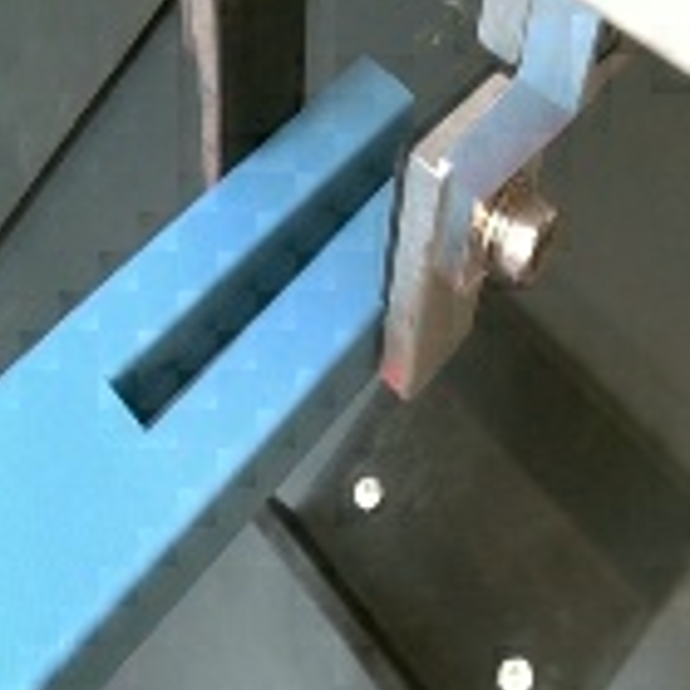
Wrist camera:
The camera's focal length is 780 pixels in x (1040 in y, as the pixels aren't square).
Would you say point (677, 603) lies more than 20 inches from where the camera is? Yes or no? no
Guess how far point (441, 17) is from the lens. 37.2 centimetres
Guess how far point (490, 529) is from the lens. 29.5 centimetres
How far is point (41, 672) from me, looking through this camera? 10.8 centimetres
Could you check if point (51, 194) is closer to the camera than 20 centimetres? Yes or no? no
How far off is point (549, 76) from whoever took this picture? 11.9 centimetres
